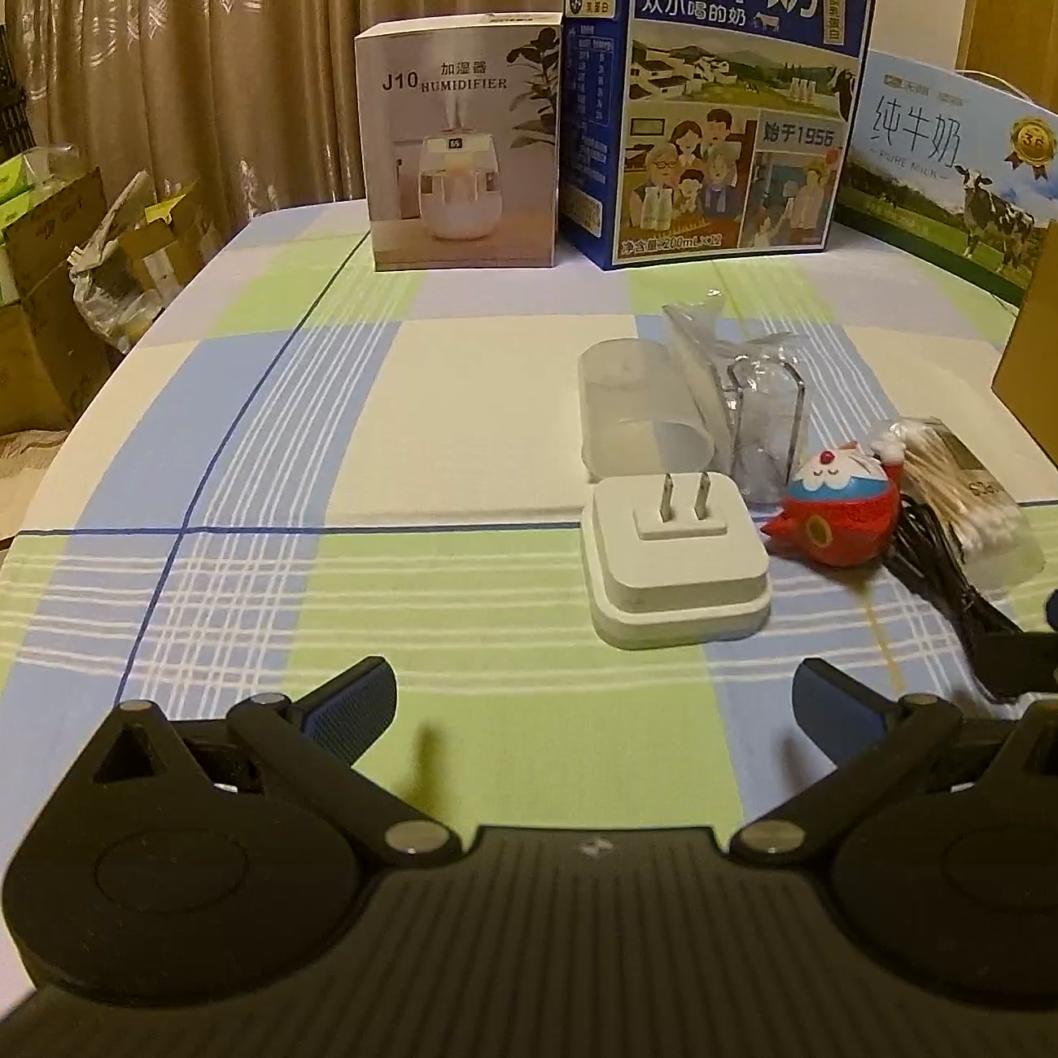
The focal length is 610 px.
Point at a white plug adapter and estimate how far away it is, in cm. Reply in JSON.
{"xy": [677, 563], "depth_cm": 20.0}
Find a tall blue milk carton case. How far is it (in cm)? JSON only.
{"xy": [704, 119], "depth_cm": 35.6}
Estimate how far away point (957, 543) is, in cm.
22.2
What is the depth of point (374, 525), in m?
0.241
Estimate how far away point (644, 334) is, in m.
0.356
